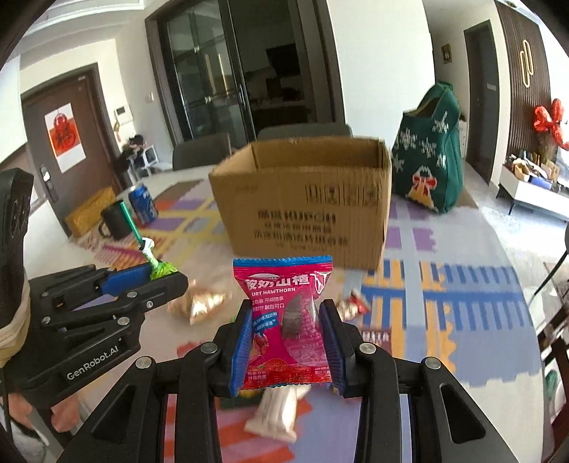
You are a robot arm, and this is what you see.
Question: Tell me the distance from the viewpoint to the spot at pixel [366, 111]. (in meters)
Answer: It's about 1.203 meters away.

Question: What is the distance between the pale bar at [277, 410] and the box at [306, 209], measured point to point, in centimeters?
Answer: About 21.5 centimeters apart.

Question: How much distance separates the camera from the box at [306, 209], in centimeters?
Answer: I'd say 26.6 centimeters.

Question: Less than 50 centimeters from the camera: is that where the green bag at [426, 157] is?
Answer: yes

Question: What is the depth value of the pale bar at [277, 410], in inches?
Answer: Somewhere near 5.7 inches.

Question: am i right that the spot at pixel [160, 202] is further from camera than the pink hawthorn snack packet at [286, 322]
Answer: yes

